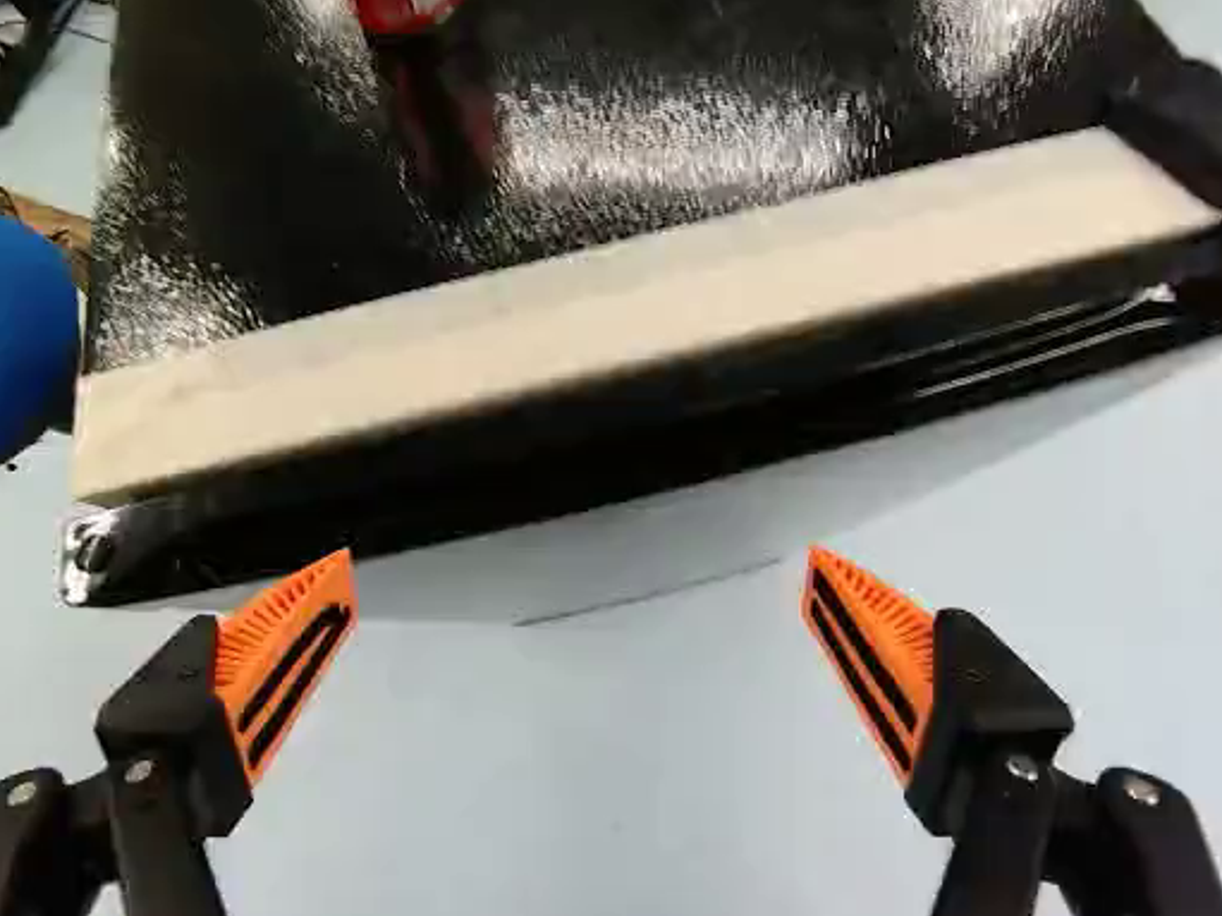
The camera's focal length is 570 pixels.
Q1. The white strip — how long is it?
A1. 41.9 centimetres

